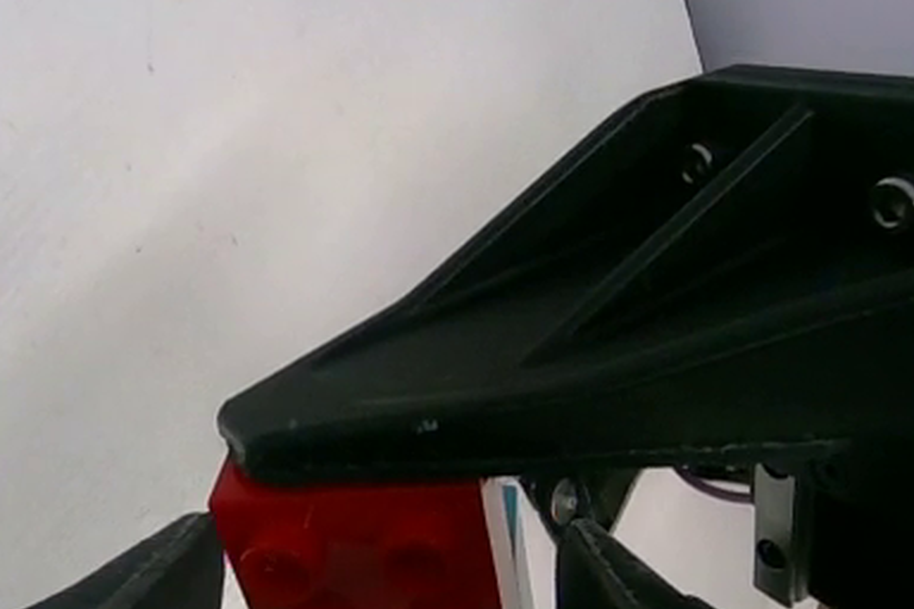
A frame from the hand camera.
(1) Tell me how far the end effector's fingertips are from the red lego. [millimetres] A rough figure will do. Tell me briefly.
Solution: Measured at the fingertips, my distance to the red lego is 37 mm.
